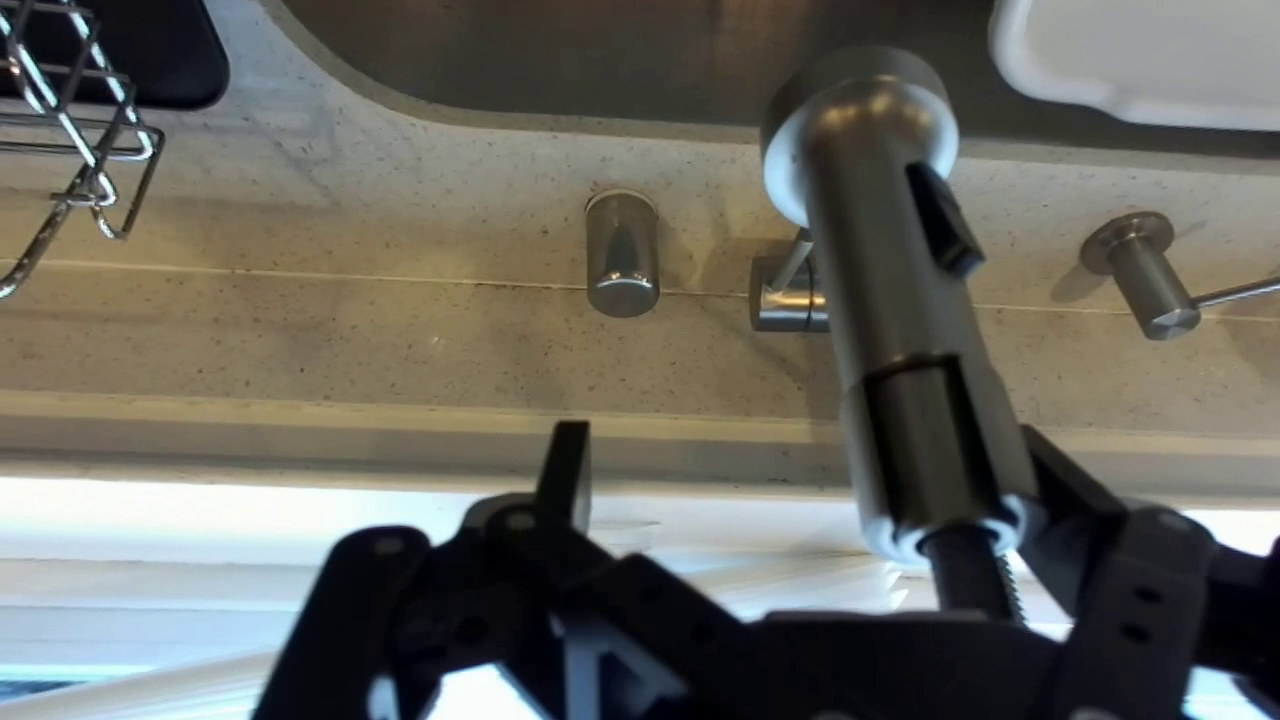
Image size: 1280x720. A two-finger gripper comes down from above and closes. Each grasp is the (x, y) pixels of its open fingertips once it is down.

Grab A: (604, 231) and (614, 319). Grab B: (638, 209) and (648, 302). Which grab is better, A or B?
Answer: B

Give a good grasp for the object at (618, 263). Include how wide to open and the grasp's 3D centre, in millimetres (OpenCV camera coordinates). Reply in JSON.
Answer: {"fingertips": [[570, 255], [675, 257]], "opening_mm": 63, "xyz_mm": [-13, -64, 437]}

